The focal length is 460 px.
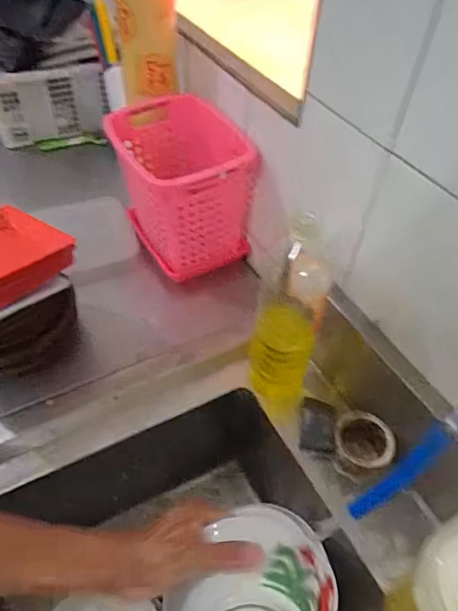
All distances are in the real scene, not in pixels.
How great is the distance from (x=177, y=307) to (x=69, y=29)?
0.75m

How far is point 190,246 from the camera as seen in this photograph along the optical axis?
0.79 m

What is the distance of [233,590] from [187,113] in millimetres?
712

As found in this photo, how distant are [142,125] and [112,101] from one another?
12.27 inches

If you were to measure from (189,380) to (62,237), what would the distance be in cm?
28.0

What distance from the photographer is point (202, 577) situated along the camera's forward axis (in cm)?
38.7

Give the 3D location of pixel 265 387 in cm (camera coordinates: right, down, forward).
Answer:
(5.4, 12.1, 66.9)

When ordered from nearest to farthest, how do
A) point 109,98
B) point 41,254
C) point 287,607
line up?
1. point 287,607
2. point 41,254
3. point 109,98

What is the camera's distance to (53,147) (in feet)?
3.64

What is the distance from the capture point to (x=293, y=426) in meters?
0.65

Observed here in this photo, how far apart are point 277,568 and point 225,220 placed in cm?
52.9

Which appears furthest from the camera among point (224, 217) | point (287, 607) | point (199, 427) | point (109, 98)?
point (109, 98)

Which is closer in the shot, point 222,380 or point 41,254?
point 41,254

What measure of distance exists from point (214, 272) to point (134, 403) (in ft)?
0.98

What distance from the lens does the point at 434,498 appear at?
58.4 centimetres

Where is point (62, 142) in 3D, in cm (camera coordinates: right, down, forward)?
(-40.0, -39.0, 109.3)

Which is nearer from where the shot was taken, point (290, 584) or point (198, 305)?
point (290, 584)

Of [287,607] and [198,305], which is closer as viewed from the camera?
[287,607]

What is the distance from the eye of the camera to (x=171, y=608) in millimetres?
407

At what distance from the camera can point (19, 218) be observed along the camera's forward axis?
26.34 inches

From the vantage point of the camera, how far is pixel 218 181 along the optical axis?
676 millimetres

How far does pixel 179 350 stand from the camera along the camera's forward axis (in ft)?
2.46

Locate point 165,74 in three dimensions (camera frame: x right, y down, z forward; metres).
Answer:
(-0.110, -0.402, 0.791)
